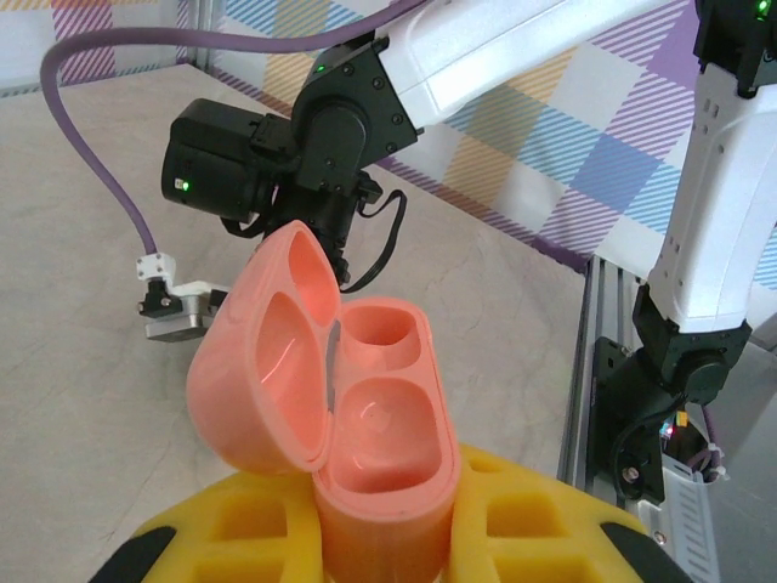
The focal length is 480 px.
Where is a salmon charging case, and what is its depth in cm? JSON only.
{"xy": [381, 458], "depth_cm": 7.1}
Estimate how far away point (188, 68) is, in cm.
75.6
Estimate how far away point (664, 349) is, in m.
0.399
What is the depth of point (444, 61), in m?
0.251
